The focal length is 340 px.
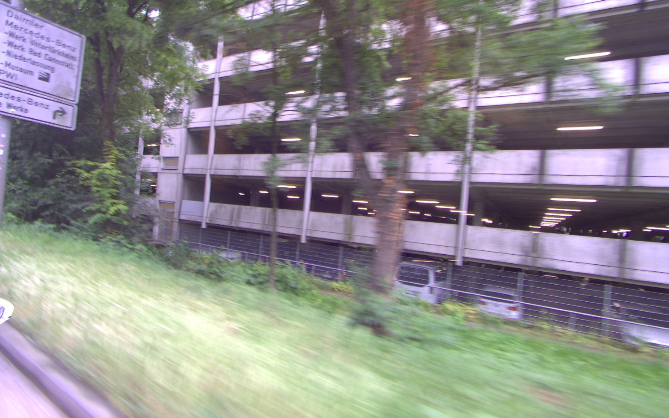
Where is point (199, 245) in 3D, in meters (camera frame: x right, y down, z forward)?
(-8.52, 1.64, 21.39)

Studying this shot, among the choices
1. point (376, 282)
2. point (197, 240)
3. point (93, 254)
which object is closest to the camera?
point (376, 282)

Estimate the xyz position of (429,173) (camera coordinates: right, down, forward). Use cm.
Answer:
(387, -179, 1422)

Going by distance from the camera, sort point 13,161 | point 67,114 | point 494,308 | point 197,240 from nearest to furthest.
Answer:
point 67,114 → point 13,161 → point 494,308 → point 197,240

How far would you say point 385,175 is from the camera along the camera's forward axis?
18.2 ft

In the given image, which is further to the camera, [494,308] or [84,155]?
[494,308]

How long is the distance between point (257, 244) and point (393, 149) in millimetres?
14723

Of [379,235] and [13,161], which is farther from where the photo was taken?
[13,161]

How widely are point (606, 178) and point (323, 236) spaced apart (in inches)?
437

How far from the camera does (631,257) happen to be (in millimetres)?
10917

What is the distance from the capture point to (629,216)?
19790mm

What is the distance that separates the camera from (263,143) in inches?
967

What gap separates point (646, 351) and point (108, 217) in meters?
16.2

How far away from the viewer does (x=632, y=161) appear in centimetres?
1102

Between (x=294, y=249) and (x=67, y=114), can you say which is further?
(x=294, y=249)

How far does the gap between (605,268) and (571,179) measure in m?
2.98

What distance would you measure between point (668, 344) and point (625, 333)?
42.5 inches

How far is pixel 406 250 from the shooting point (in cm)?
1468

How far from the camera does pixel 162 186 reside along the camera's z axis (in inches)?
910

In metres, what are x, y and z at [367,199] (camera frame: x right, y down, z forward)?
(0.54, -0.32, 5.88)

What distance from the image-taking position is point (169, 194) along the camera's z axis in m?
22.7

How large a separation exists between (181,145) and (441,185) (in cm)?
1685

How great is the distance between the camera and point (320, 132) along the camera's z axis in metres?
5.69
